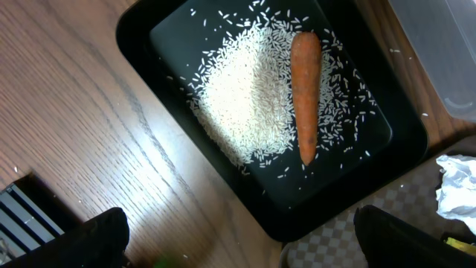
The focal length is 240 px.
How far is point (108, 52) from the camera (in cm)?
24.3
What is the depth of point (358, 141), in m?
0.268
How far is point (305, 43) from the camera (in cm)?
21.6
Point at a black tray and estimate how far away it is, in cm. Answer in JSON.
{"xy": [161, 34], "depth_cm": 23.8}
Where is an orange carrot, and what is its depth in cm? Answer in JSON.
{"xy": [306, 45], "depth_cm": 21.6}
